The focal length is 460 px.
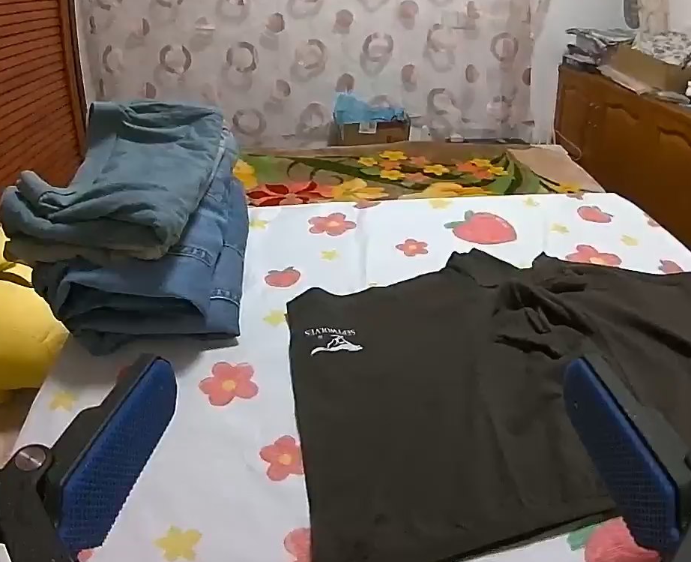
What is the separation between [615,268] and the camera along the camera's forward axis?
418mm

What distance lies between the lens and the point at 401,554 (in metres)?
0.207

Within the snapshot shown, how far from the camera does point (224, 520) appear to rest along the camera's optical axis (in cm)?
23.2

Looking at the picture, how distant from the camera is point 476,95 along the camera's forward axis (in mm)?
2032

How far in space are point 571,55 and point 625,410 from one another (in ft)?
7.788

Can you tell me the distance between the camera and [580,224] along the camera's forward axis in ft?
1.661

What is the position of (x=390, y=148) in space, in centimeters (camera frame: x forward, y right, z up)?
(148.9, 14.6, 43.7)

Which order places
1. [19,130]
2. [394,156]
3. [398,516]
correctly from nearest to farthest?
[398,516] < [19,130] < [394,156]

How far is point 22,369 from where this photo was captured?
0.468m

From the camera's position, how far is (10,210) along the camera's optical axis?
0.896ft

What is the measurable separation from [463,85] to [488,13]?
0.378 m

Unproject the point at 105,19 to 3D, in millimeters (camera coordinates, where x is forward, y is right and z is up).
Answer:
(1696, -1144, 1177)

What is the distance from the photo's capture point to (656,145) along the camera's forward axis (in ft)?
4.735

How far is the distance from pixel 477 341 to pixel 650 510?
0.278 metres

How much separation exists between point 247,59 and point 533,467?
204.9 centimetres

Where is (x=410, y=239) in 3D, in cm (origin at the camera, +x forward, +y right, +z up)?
(48.7, 6.8, 4.3)

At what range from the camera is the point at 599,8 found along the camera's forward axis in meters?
1.814

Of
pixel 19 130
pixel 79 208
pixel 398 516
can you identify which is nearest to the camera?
pixel 398 516

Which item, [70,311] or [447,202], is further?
[447,202]

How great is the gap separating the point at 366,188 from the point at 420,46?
111.6 centimetres

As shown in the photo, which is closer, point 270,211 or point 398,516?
point 398,516
